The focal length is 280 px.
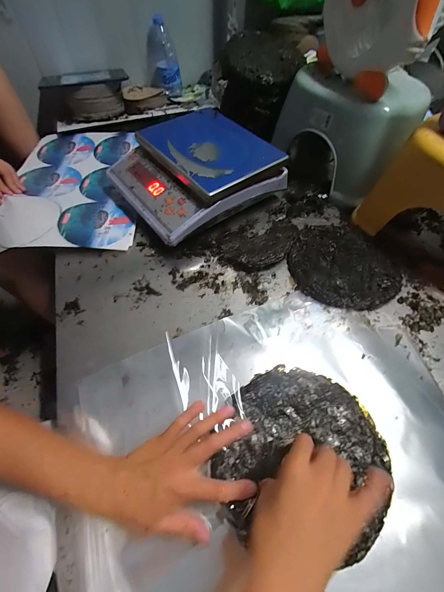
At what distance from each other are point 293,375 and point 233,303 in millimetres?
174

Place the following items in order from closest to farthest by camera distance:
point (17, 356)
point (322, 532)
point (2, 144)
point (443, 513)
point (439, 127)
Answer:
point (322, 532) < point (443, 513) < point (439, 127) < point (2, 144) < point (17, 356)

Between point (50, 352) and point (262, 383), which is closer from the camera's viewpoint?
point (262, 383)

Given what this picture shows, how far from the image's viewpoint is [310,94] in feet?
1.871

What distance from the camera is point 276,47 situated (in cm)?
67.4

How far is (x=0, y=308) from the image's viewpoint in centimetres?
101.4

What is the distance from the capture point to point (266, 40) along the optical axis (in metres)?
0.677

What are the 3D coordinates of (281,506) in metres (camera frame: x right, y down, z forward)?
(0.050, 0.177, 0.234)

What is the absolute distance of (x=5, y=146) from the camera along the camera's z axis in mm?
897

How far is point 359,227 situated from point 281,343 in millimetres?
330

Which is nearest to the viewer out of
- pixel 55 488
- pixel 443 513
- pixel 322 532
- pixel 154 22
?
pixel 322 532

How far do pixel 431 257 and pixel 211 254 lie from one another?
0.447 m

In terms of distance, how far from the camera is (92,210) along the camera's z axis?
0.609 meters

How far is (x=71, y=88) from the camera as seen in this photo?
28.26 inches

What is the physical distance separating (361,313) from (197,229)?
1.106 ft

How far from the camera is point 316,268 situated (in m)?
0.538

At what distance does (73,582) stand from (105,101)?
959mm

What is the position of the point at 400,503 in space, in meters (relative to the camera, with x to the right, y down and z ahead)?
(0.217, 0.252, 0.337)

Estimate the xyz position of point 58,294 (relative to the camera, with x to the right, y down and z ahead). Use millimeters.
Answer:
(-298, -3, 509)

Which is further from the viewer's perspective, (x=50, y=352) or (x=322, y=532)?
(x=50, y=352)

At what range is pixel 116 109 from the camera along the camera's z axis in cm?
77.4

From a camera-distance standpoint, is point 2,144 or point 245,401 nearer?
point 245,401

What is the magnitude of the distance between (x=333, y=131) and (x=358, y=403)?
519 mm
